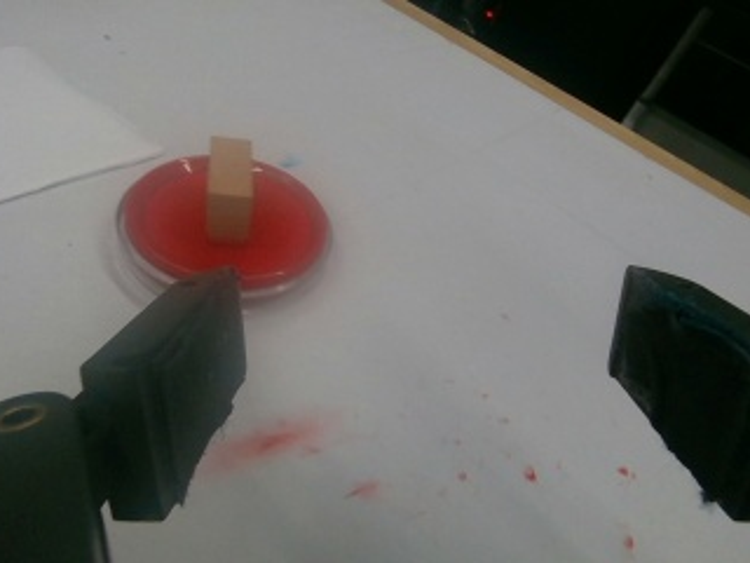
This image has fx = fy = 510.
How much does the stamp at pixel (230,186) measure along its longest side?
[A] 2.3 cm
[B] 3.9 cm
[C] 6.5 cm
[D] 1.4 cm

B

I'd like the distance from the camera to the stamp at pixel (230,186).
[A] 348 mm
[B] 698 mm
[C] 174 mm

C

